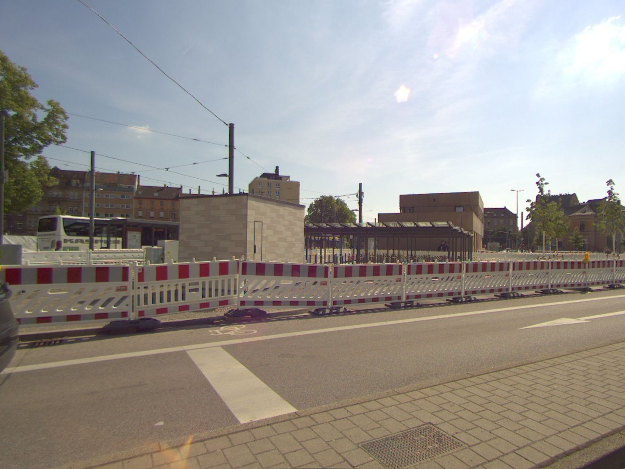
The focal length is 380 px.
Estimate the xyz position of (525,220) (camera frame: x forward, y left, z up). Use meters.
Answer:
(24.40, -13.64, 0.89)

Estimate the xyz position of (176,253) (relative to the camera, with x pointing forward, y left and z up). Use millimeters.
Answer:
(12578, 4430, -593)

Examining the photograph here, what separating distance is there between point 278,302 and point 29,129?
46.5m

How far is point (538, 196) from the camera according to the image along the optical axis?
77.1ft

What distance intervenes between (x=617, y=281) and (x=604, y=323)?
1060 cm

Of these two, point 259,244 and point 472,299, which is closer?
point 472,299

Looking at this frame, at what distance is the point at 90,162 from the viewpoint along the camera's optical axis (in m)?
25.2

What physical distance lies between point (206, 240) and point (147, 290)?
2496 mm

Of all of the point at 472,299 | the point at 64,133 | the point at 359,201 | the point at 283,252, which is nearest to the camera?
the point at 472,299

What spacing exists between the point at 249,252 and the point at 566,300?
8790 mm

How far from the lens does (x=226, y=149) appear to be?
740 inches

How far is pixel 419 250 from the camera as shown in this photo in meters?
34.0

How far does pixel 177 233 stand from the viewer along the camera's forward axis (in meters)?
12.6

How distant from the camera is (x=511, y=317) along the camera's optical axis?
24.7 feet

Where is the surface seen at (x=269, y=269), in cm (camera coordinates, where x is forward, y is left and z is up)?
(818, 92, -72)

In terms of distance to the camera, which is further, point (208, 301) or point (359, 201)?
point (359, 201)

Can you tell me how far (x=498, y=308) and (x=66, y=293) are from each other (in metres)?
11.8

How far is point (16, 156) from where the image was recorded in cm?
4456

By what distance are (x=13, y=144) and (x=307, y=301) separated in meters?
42.7

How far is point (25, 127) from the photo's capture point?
4097 centimetres

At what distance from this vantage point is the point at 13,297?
332 cm

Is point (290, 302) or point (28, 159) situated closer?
point (290, 302)

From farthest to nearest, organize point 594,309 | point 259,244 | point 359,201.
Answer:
1. point 359,201
2. point 259,244
3. point 594,309
